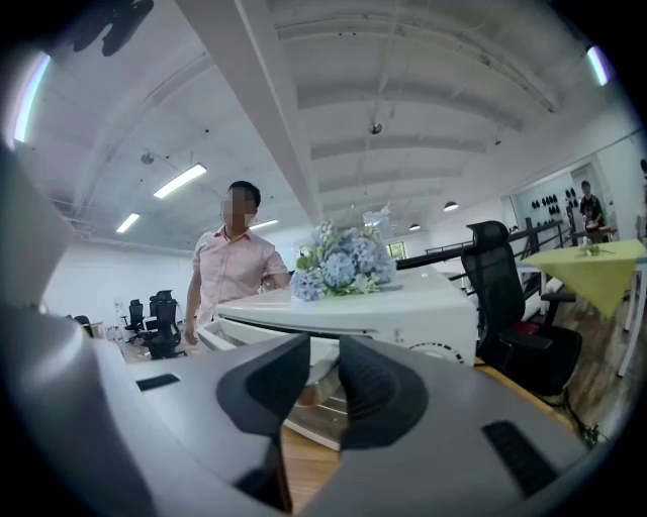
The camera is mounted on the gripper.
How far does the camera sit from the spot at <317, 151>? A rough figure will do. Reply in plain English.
Looks like 3.0 m.
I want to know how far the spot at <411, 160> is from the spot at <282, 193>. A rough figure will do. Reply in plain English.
It's about 4.1 m.
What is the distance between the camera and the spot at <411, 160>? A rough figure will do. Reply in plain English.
3.6 m from the camera.
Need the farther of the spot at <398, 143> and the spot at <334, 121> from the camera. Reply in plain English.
The farther one is the spot at <398, 143>.
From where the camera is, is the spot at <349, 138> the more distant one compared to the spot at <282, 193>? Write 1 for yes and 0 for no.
0
